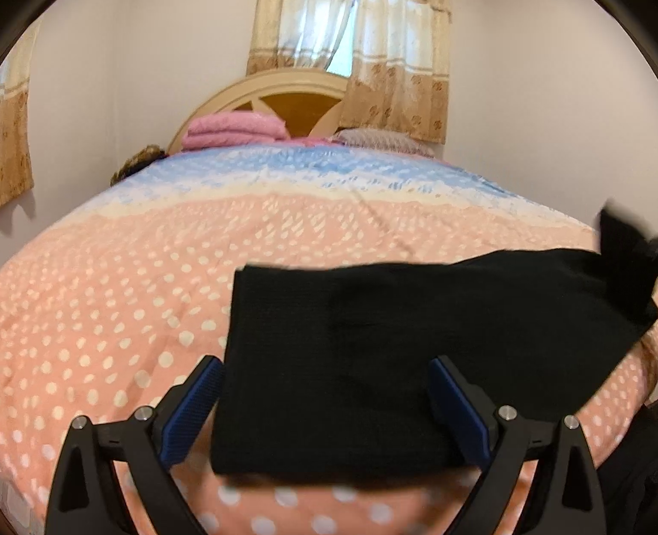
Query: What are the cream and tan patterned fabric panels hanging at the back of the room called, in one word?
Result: Curtains
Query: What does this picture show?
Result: A two-jawed gripper is in front of a bed with a spotted cover, where a piece of black fabric is laid out, with curtains and pale walls behind.
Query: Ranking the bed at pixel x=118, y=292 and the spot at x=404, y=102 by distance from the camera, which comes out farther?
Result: The spot at x=404, y=102.
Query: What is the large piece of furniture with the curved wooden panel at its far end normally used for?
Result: It is used for sleeping or resting on.
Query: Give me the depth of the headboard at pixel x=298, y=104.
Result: Approximately 151 cm.
